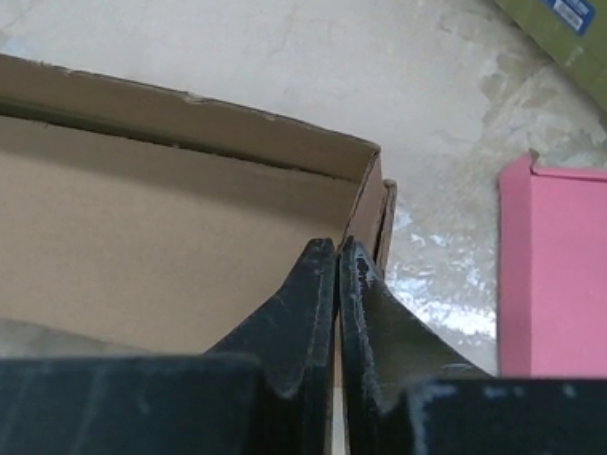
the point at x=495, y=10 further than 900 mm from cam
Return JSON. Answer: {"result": false}
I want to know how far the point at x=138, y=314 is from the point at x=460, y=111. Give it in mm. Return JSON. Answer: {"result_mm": 255}
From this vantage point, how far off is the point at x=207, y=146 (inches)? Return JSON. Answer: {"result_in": 8.4}
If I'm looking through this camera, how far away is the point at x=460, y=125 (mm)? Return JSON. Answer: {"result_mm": 381}
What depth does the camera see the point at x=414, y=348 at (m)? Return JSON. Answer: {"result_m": 0.085}
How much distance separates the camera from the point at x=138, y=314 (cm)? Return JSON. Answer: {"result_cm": 20.0}
